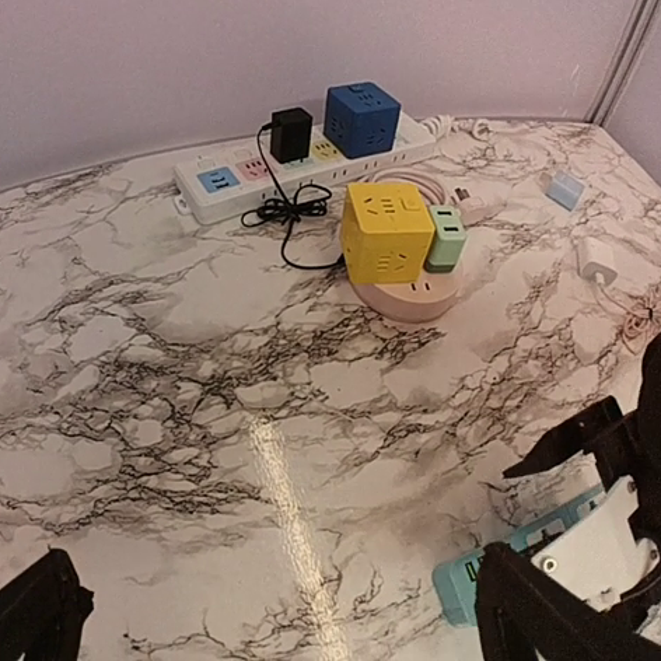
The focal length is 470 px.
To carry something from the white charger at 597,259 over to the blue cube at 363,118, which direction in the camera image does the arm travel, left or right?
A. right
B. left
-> B
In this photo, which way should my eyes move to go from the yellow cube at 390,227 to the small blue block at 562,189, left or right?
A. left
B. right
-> B
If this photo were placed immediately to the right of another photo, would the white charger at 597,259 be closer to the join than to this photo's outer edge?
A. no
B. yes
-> A
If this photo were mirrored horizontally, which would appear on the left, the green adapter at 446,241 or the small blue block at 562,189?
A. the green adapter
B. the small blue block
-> B
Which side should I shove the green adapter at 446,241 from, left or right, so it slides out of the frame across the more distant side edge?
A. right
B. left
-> A
